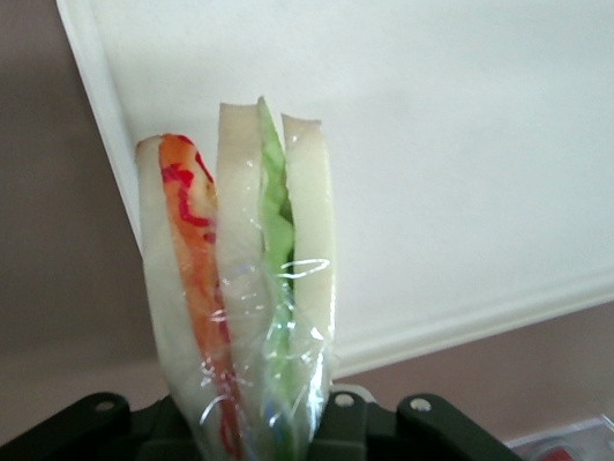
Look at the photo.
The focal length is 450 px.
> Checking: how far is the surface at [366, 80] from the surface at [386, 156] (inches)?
1.7 inches.
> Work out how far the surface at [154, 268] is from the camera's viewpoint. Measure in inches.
4.3 inches.
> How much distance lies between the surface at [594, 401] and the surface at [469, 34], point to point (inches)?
13.8 inches.
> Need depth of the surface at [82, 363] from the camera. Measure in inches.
10.2 inches.
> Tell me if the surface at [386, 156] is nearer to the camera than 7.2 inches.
No.
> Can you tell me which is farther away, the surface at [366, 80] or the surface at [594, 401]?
The surface at [594, 401].
